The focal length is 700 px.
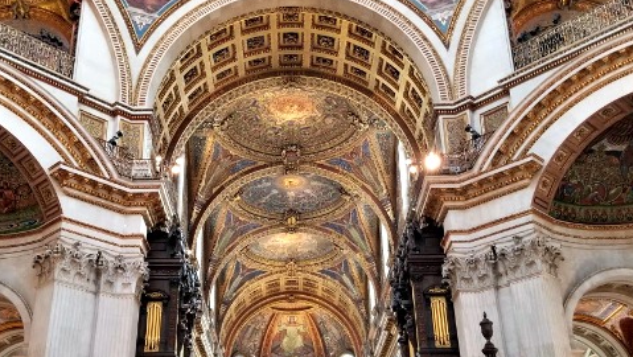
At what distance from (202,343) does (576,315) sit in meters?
15.4

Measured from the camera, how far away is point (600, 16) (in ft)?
51.5

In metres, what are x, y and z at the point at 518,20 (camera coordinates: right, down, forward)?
(5.41, -4.22, 18.99)

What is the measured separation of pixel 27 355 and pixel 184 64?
30.0 ft

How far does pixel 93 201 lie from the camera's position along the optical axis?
587 inches

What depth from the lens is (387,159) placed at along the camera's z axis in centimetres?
2598

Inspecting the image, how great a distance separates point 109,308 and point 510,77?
10256 millimetres

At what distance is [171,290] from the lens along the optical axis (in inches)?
666

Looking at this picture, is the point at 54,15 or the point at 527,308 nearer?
the point at 527,308

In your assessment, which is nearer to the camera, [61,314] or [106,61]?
[61,314]

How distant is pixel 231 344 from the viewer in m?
40.4

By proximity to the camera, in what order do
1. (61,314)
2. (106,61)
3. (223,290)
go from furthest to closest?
(223,290) → (106,61) → (61,314)

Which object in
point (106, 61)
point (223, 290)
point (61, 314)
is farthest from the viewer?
point (223, 290)

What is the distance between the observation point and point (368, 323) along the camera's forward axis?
36.2 meters

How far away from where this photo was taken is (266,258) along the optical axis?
36762 millimetres

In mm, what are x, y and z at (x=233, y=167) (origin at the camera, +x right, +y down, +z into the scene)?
(-3242, -429, 26994)

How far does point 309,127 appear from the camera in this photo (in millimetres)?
26467

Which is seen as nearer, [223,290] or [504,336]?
[504,336]

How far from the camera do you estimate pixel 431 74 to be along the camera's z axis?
1778 cm

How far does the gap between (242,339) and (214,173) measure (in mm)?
18842

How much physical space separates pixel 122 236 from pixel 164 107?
5.51 m

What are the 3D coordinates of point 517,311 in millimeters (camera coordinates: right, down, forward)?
(3974, 2635, 13791)

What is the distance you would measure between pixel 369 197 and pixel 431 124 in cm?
845
